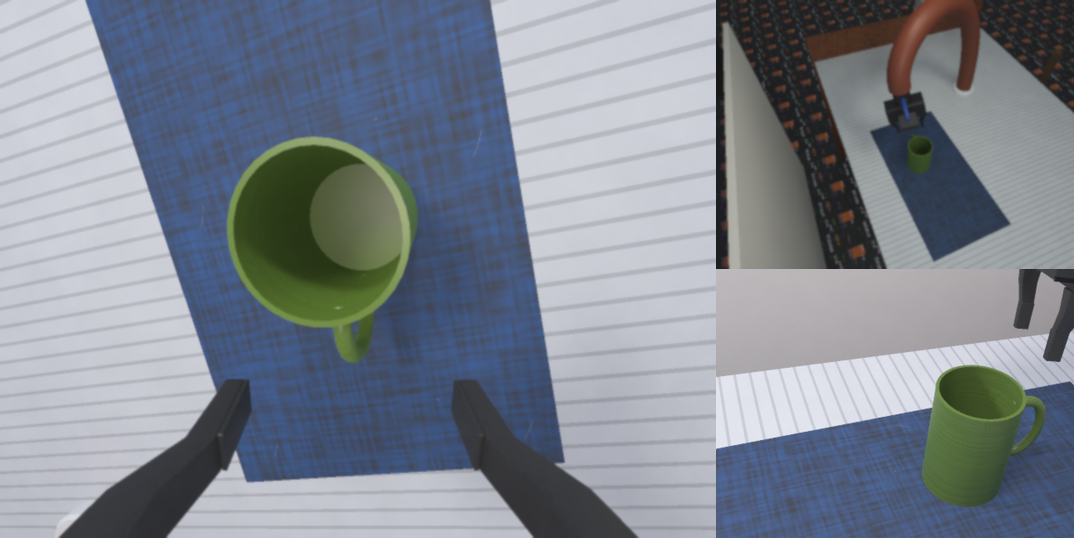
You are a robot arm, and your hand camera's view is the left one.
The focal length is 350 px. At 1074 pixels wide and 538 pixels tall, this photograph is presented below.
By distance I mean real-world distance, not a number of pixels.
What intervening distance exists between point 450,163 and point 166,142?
0.216 metres

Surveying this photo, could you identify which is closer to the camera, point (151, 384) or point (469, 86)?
point (469, 86)

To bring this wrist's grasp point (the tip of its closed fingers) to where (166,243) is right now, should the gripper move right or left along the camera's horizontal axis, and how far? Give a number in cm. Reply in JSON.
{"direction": "left", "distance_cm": 15.7}

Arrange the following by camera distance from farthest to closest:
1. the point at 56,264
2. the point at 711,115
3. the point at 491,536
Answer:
the point at 56,264, the point at 491,536, the point at 711,115

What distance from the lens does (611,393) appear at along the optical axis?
9.85 inches

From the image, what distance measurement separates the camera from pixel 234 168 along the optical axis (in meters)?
0.268

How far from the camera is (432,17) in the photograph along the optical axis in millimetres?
222

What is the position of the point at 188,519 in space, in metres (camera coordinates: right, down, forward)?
(-0.171, 0.252, 0.357)

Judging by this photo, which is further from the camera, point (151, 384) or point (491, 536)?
point (151, 384)

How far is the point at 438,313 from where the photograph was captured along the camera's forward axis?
10.29 inches

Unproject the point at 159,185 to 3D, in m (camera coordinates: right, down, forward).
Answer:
(-0.159, -0.067, 0.283)

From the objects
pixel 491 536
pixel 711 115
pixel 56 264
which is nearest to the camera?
pixel 711 115

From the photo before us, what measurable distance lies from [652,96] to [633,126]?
1.7 centimetres

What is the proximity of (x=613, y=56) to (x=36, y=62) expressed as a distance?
1.364 feet

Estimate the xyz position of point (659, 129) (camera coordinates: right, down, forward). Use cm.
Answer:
(18.1, -8.3, 21.2)

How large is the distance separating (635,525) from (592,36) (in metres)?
0.344

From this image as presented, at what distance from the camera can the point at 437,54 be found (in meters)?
0.226

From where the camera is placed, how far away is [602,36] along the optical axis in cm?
20.8

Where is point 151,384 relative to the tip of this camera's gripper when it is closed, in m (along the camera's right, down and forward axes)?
(-0.190, 0.064, 0.206)

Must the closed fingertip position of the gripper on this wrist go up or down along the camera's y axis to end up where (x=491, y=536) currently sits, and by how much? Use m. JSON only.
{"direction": "down", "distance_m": 0.178}

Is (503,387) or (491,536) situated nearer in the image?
(503,387)

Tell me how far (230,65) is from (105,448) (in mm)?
379

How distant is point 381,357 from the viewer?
278 mm

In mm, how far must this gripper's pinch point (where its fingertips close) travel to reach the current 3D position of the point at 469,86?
205

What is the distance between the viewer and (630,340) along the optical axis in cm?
24.0

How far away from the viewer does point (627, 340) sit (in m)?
0.241

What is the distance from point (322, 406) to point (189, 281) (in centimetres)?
15.4
